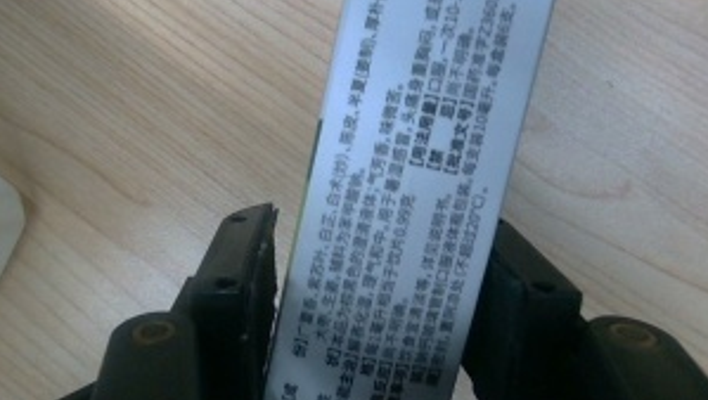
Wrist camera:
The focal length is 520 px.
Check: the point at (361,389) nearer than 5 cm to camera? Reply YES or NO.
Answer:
NO
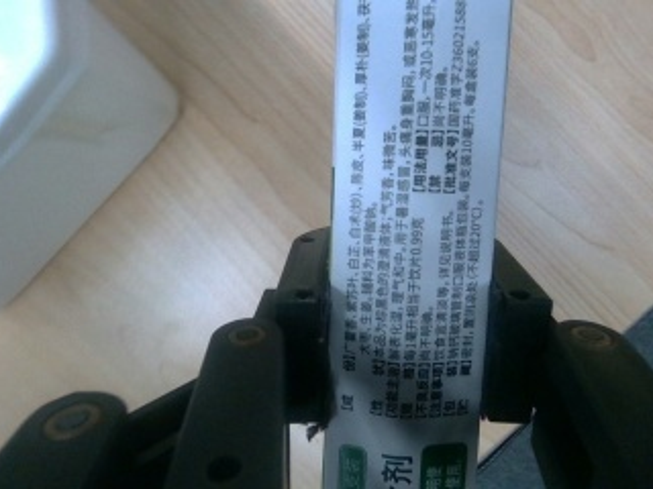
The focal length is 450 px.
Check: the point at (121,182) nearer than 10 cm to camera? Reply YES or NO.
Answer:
NO
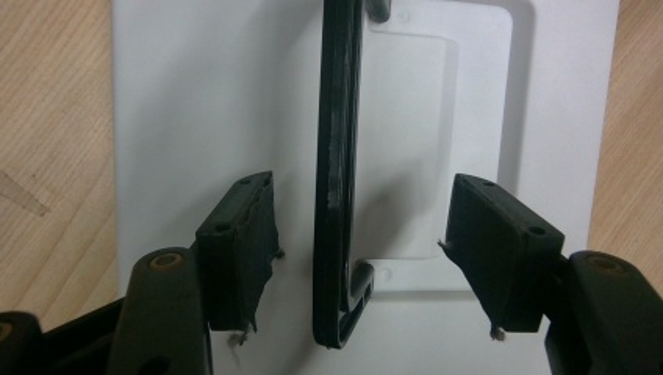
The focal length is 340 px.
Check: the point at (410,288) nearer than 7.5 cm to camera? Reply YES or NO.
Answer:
NO
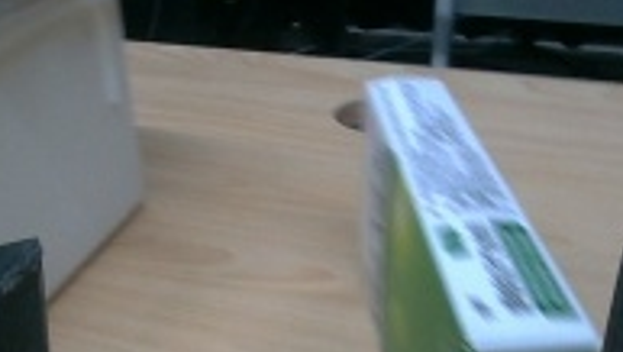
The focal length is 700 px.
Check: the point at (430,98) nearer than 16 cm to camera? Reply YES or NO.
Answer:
NO
